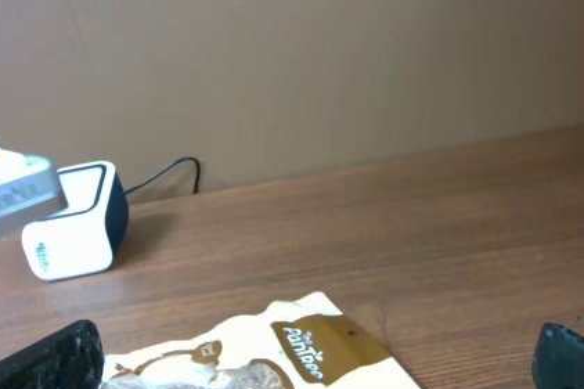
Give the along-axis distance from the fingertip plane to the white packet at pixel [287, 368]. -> 142 millimeters
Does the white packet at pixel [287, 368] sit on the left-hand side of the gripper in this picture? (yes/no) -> yes
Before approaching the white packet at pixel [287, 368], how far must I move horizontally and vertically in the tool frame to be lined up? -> 21 millimeters left, 163 millimeters down
